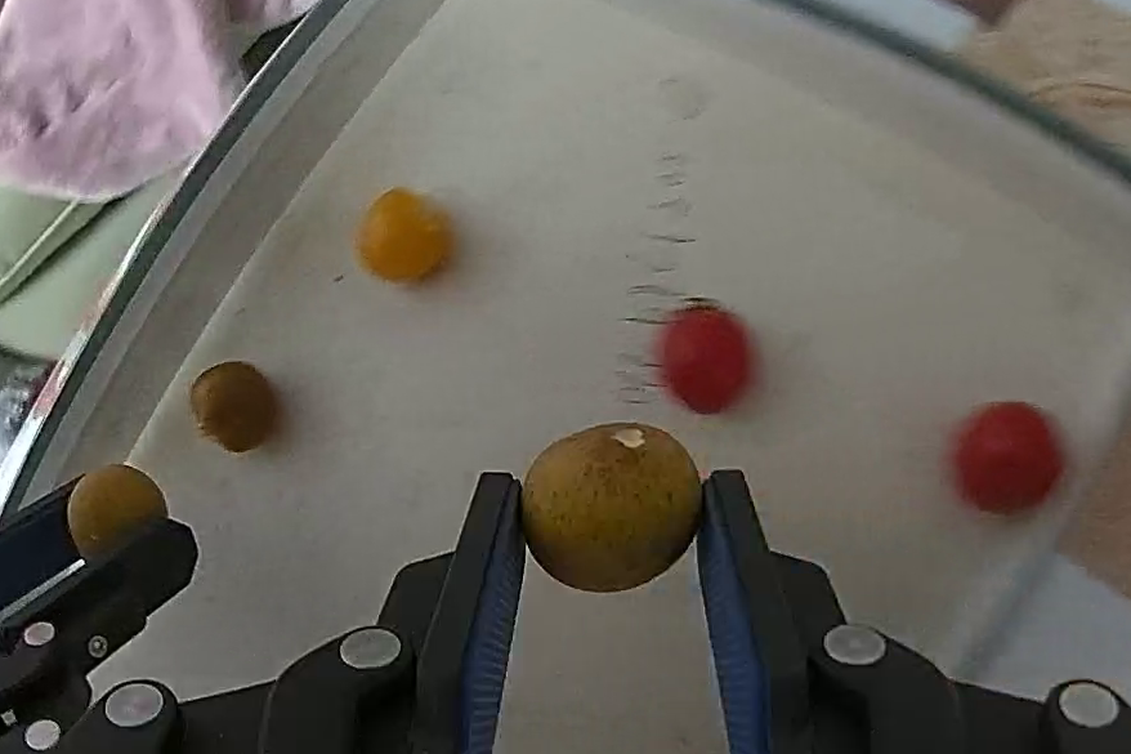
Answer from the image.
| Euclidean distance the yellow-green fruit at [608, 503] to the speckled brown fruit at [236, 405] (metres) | 0.121 |
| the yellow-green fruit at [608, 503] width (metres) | 0.025 |
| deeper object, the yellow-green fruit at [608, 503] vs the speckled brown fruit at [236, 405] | speckled brown fruit |
